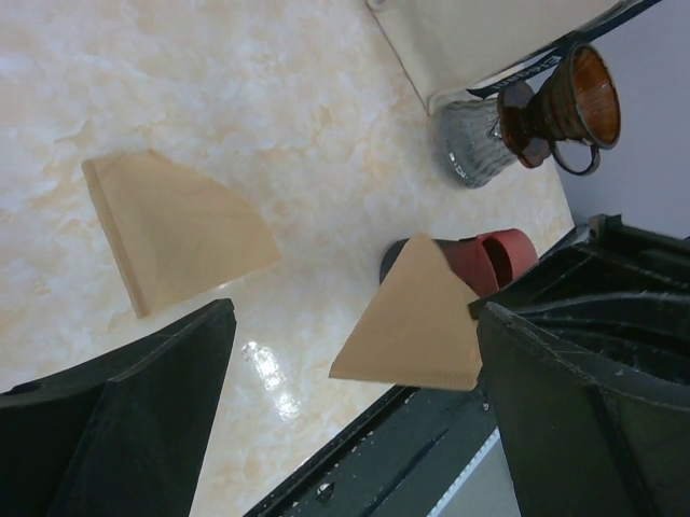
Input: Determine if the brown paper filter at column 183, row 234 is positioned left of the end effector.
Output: yes
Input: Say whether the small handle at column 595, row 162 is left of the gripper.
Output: no
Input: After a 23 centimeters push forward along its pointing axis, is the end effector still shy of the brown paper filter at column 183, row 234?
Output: no
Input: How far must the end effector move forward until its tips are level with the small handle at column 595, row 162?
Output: approx. 24.6 centimeters
